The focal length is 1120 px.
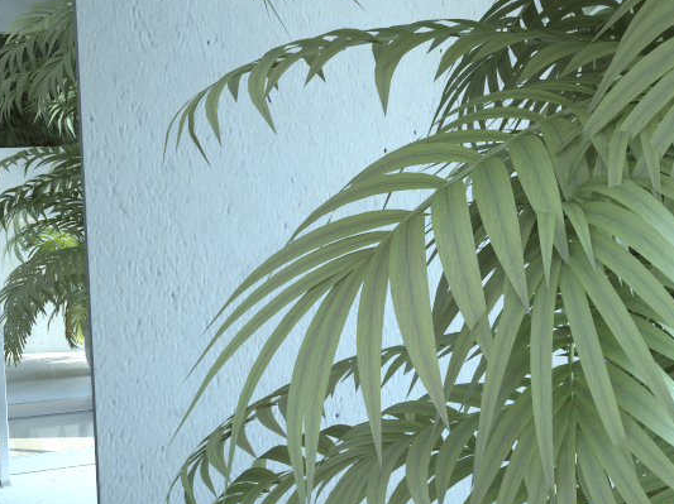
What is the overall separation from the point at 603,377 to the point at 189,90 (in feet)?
4.33

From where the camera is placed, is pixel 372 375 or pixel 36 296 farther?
pixel 36 296

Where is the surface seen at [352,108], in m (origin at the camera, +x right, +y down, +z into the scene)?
(0.02, -0.23, 1.81)

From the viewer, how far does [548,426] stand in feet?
1.55

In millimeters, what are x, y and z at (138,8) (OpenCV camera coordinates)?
(-296, -365, 1682)

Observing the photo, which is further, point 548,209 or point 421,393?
point 421,393

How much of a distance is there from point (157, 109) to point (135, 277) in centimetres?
26

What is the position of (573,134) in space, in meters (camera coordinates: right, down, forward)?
(0.12, -0.06, 0.58)

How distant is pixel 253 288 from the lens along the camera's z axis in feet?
5.79

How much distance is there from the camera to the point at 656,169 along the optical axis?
1.76 feet

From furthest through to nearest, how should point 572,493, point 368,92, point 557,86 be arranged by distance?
point 368,92
point 557,86
point 572,493

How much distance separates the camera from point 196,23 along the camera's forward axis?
1715mm

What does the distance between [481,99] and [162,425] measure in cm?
119

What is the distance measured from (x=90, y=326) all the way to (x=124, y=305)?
0.06 meters

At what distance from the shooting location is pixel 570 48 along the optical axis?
2.29ft

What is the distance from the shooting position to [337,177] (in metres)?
1.81

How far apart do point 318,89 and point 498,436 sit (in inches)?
52.4

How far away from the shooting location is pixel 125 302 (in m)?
1.70

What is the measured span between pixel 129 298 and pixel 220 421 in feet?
0.79

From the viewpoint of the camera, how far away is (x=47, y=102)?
1.66 m

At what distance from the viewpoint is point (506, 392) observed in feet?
1.72

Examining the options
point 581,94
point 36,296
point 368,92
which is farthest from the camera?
point 368,92

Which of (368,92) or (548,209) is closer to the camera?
(548,209)
